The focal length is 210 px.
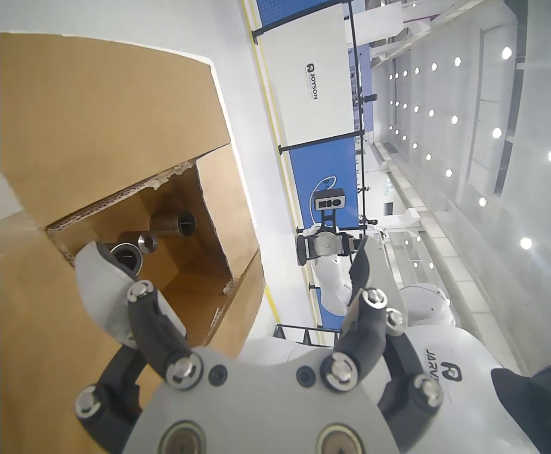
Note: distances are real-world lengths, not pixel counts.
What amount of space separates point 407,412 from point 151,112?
0.911 ft

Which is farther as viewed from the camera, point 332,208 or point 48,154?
point 332,208

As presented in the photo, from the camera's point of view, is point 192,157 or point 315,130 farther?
point 315,130

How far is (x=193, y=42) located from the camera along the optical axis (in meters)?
1.399

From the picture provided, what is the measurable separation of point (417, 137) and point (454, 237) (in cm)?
314.0

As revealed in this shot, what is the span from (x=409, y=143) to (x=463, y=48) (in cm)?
267.6

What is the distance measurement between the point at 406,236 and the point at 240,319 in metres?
7.089

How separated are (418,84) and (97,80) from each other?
8238 mm

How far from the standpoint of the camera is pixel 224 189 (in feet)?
1.137

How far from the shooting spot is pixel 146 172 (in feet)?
0.650

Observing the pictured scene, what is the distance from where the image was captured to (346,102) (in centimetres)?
241.2

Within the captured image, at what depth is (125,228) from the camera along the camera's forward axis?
0.334 m

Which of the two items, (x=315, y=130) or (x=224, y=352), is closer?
(x=224, y=352)

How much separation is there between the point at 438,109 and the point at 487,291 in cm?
463.2

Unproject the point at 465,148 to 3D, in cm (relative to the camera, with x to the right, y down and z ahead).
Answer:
(472.5, -191.0, 448.7)

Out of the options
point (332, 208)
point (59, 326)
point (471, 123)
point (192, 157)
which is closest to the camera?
point (59, 326)

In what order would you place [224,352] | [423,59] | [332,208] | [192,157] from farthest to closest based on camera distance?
[423,59] → [332,208] → [224,352] → [192,157]

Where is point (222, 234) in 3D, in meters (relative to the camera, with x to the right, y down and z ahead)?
(-0.069, 0.007, 0.347)

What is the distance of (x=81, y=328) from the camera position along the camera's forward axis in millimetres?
140

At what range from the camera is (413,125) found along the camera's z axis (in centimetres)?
602.4

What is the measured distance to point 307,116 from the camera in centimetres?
264.8

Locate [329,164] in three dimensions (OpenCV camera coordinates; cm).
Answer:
(94.3, -95.3, 292.4)

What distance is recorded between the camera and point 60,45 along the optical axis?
0.125m
